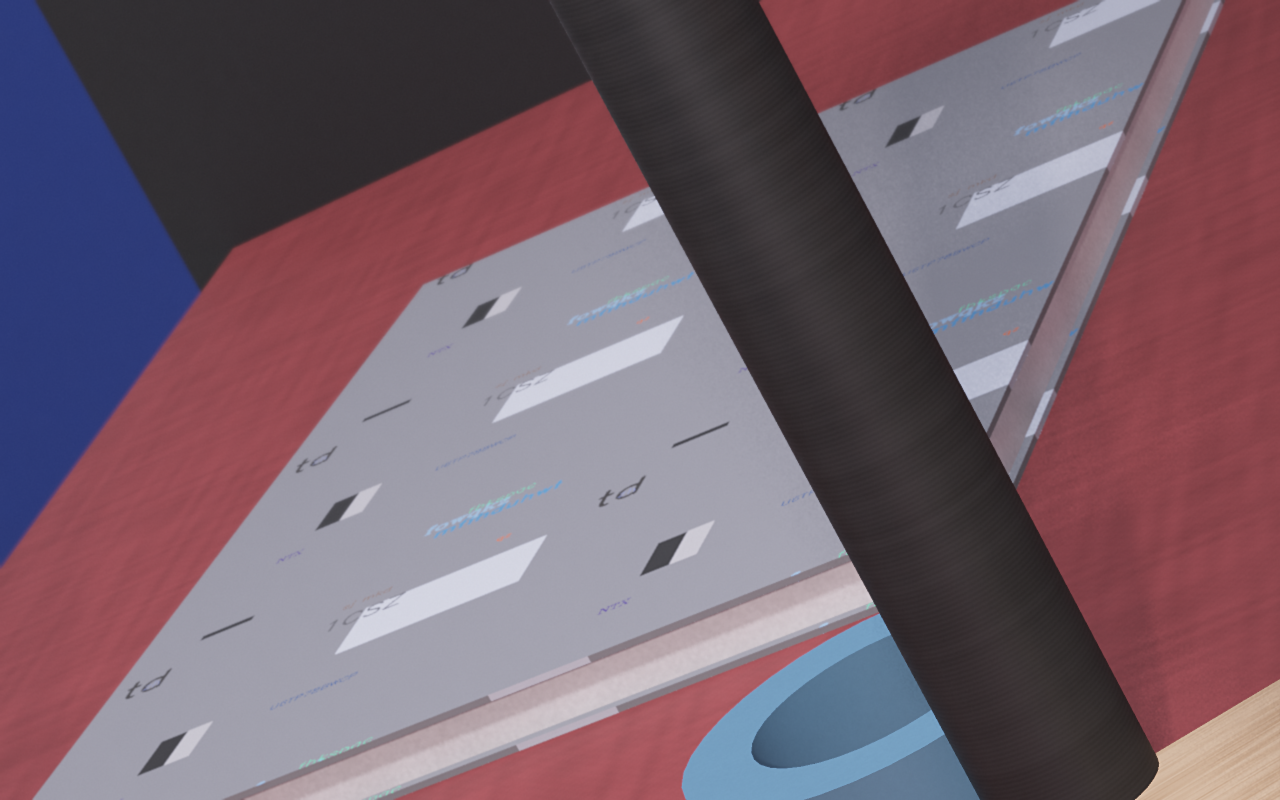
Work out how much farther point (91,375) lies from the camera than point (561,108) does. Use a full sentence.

The extra depth of point (91,375) over point (561,108) is 81.5cm.

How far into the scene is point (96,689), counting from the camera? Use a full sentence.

Seen from the camera, point (96,689) lies at a depth of 81.0cm.

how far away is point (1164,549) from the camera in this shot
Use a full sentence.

In this image, the depth of point (1164,549) is roughly 61.7cm.

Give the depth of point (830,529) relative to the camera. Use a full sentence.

The camera is separated from point (830,529) by 66.0cm.

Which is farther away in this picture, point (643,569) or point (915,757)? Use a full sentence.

Of point (643,569) and point (915,757), the more remote from the camera is point (643,569).

